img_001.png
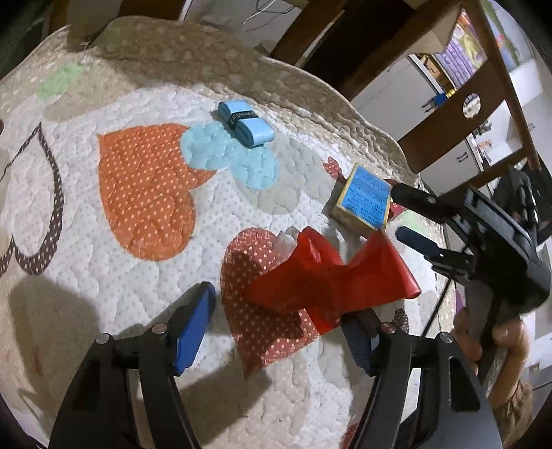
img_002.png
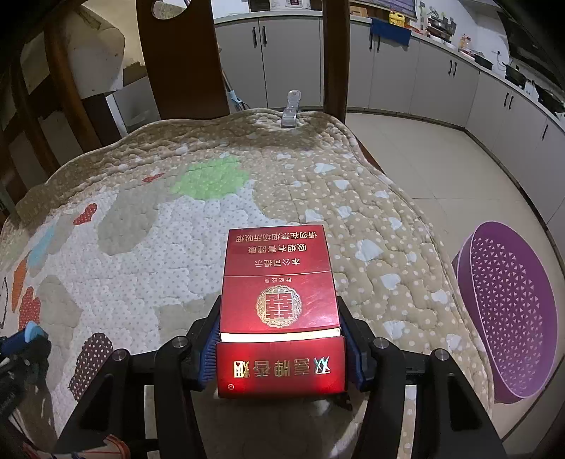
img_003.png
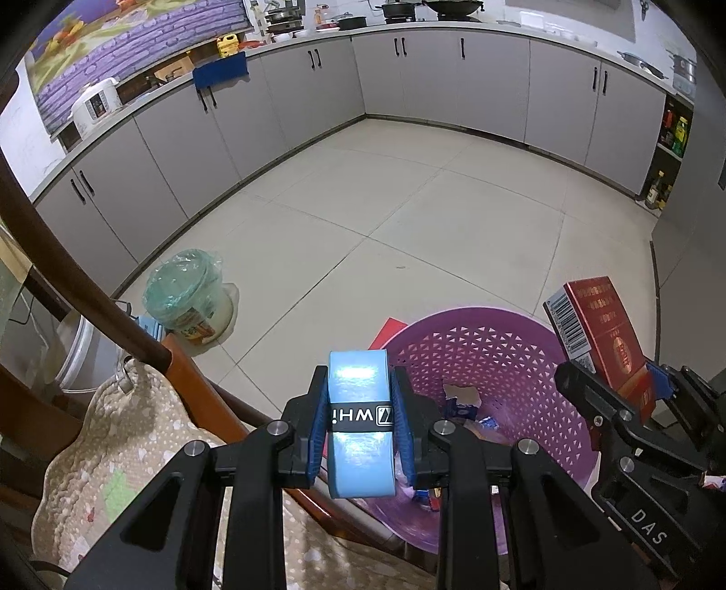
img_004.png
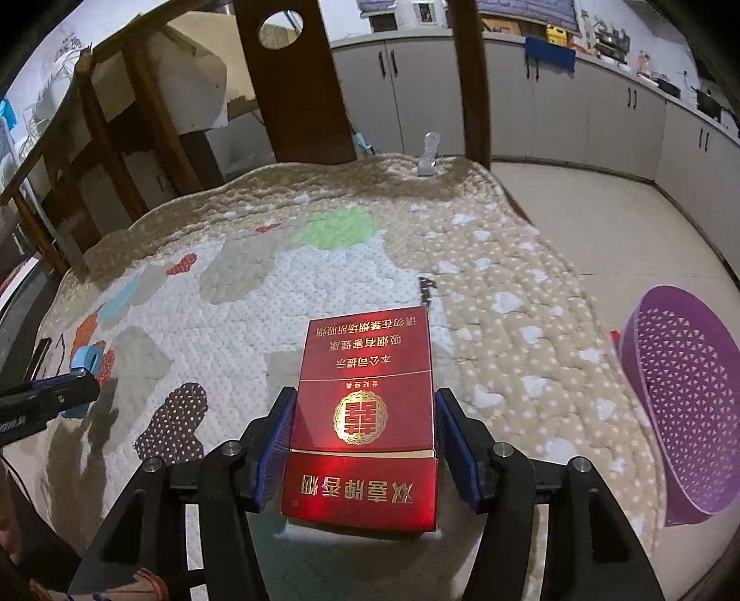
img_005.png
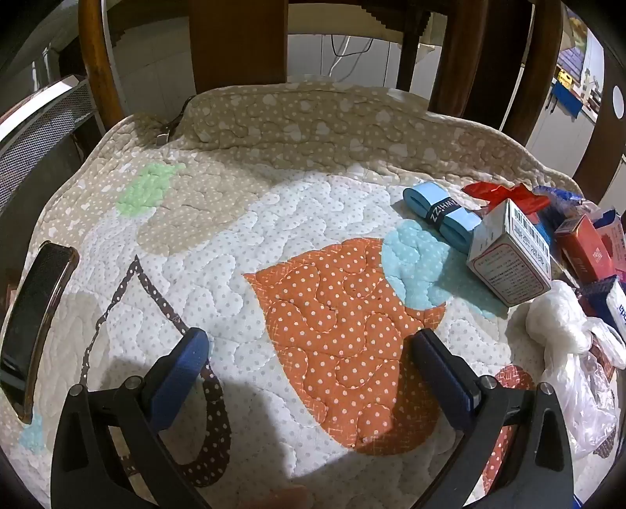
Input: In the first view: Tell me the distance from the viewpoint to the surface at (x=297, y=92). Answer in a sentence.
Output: From the lens, the surface at (x=297, y=92) is about 21.2 cm away.
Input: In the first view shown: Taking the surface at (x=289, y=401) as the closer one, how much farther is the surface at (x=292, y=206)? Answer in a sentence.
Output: The surface at (x=292, y=206) sits deeper in the scene than the surface at (x=289, y=401), by 6.6 cm.
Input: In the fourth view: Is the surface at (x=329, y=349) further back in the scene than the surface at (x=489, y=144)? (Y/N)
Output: N
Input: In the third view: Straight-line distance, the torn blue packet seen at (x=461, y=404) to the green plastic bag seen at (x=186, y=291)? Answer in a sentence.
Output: A straight line from the torn blue packet seen at (x=461, y=404) to the green plastic bag seen at (x=186, y=291) would be 66.9 cm long.
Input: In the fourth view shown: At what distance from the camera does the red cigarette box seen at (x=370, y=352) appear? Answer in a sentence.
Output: From where the picture was taken, the red cigarette box seen at (x=370, y=352) is about 11.4 cm away.
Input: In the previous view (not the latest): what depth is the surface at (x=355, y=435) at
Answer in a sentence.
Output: From the lens, the surface at (x=355, y=435) is about 9.5 cm away.
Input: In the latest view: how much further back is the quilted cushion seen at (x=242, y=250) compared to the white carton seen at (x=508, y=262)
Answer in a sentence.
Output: Subtracting the depth of the white carton seen at (x=508, y=262) from that of the quilted cushion seen at (x=242, y=250) gives 5.4 cm.
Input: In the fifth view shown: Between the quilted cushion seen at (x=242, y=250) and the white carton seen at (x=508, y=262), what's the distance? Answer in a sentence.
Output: The Euclidean distance from the quilted cushion seen at (x=242, y=250) to the white carton seen at (x=508, y=262) measures 15.1 cm.
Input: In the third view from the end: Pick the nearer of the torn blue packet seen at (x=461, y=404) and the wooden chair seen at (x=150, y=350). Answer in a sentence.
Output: Between the torn blue packet seen at (x=461, y=404) and the wooden chair seen at (x=150, y=350), the one closer to the camera is the wooden chair.
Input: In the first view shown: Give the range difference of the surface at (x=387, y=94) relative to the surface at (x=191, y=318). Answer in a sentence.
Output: Subtracting the depth of the surface at (x=191, y=318) from that of the surface at (x=387, y=94) gives 105.3 cm.
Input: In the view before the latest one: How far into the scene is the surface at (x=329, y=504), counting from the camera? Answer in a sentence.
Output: The camera sees the surface at (x=329, y=504) at a depth of 8.3 cm.
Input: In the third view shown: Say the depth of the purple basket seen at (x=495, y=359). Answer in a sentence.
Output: The distance between the lens and the purple basket seen at (x=495, y=359) is 27.5 cm.
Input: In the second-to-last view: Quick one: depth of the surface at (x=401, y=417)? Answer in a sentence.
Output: The distance between the lens and the surface at (x=401, y=417) is 9.5 cm.
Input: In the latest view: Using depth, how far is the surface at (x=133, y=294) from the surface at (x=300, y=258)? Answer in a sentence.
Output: The segment joining the surface at (x=133, y=294) and the surface at (x=300, y=258) has a length of 11.5 cm.
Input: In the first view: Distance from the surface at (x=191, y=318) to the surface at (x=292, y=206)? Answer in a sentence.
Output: distance from the surface at (x=292, y=206) to the surface at (x=191, y=318) is roughly 12.3 cm
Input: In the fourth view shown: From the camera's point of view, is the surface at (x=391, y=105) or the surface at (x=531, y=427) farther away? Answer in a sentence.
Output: Between the surface at (x=531, y=427) and the surface at (x=391, y=105), the more distant from the lens is the surface at (x=391, y=105).
